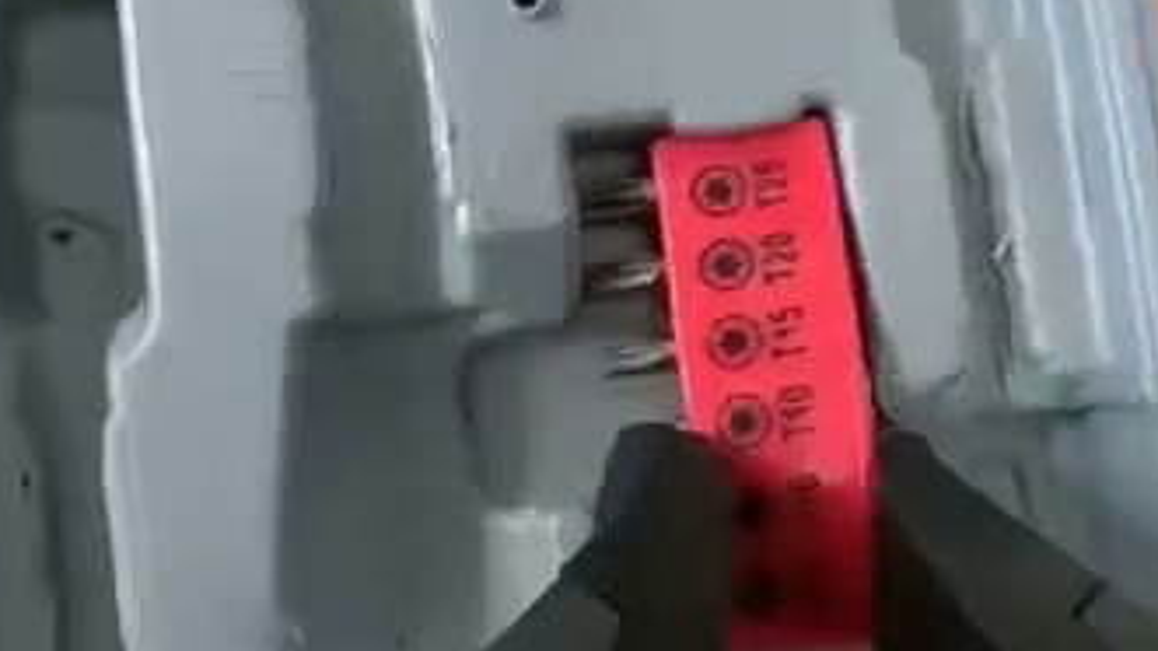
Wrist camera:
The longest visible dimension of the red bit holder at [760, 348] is 4.6 cm.
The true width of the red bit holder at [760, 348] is 1.7 cm.
